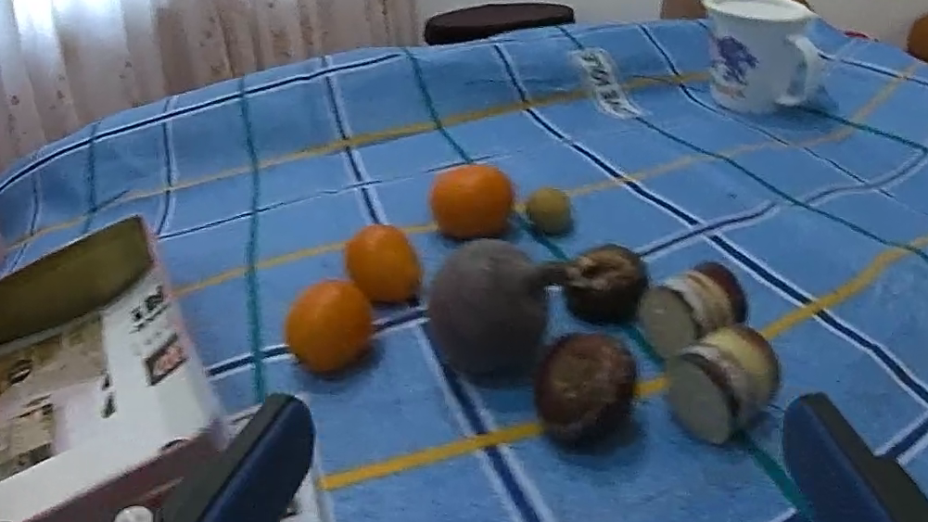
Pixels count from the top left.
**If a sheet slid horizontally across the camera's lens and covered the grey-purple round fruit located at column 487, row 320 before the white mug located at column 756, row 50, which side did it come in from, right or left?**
left

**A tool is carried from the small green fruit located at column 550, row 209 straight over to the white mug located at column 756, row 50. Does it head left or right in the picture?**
right

